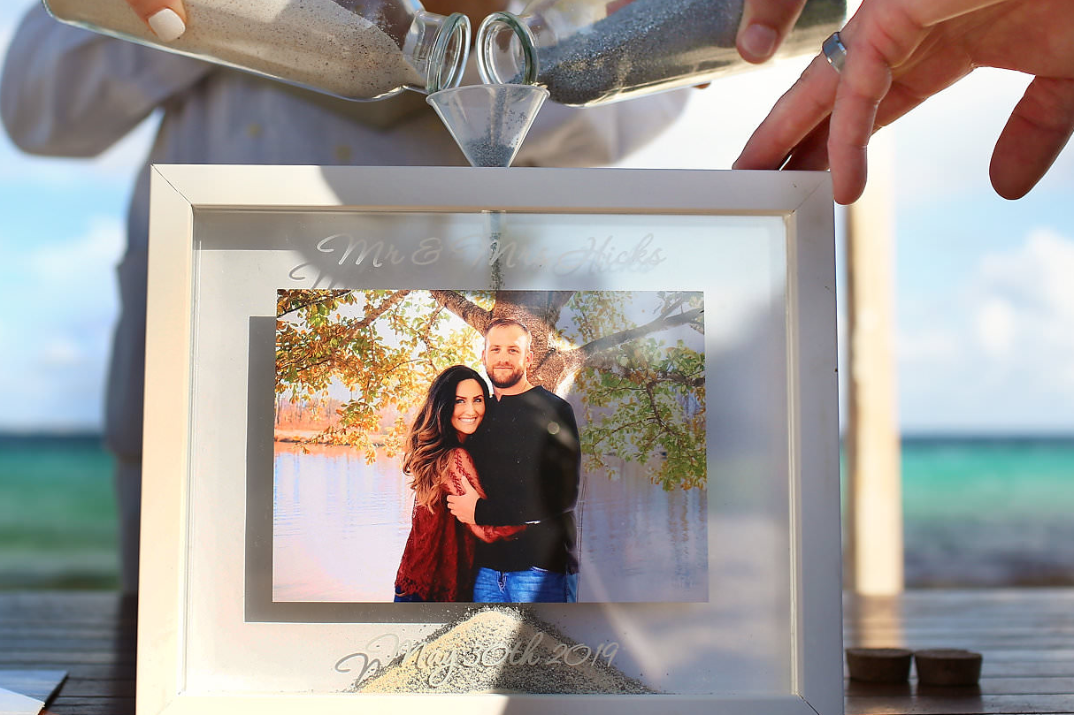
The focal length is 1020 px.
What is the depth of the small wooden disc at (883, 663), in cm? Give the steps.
Edges: (847, 665), (910, 666)
True size ≈ 4.6 cm
Size in the image = √((910 − 847)² + (666 − 665)²) = 63 px
Depth = focal length × true size / size in the image = 1020 × 4.6 / 63 = 74.5 cm
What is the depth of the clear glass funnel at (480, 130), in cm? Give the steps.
Edges: (427, 96), (548, 96)
True size ≈ 7.5 cm
Size in the image = 548 − 427 = 121 px
Depth = focal length × true size / size in the image = 1020 × 7.5 / 121 = 63.2 cm
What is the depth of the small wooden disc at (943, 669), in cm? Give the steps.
Edges: (914, 664), (981, 664)
True size ≈ 4.8 cm
Size in the image = 981 − 914 = 67 px
Depth = focal length × true size / size in the image = 1020 × 4.8 / 67 = 73.1 cm
